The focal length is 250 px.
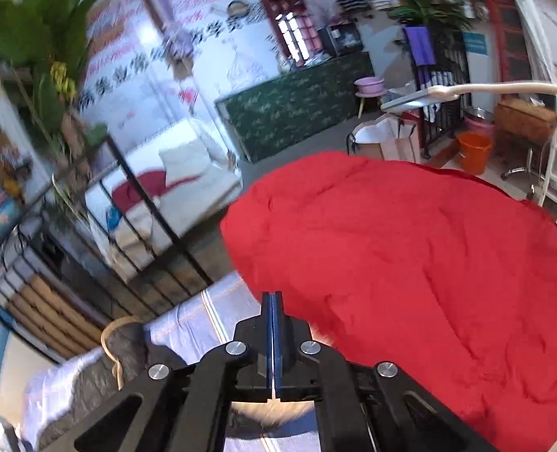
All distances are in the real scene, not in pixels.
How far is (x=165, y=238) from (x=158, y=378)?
1.494 meters

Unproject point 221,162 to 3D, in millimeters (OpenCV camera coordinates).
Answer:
(-395, -444, 1664)

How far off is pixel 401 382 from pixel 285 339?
4.6 cm

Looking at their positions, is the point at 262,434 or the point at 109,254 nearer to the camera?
the point at 262,434

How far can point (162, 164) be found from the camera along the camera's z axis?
1.561 m

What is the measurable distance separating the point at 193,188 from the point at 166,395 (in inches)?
64.91

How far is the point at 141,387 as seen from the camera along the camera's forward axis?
5.6 cm

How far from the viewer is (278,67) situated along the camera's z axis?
232.4 centimetres

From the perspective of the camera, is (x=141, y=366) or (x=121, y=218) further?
(x=121, y=218)

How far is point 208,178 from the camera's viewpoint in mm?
1614

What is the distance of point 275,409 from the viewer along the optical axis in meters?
0.371

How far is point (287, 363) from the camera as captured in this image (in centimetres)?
7.6

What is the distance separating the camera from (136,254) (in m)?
1.352

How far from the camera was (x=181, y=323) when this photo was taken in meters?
0.622

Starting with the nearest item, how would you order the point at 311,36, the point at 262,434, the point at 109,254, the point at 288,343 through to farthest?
the point at 288,343
the point at 262,434
the point at 109,254
the point at 311,36

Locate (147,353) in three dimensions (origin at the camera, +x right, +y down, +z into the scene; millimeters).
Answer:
(-331, 321, 502)

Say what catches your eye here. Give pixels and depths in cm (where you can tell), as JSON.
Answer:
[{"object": "red garment", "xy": [432, 296]}, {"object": "checked sheet", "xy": [194, 316], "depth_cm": 62.9}]

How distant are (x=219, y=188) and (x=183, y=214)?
0.280 m
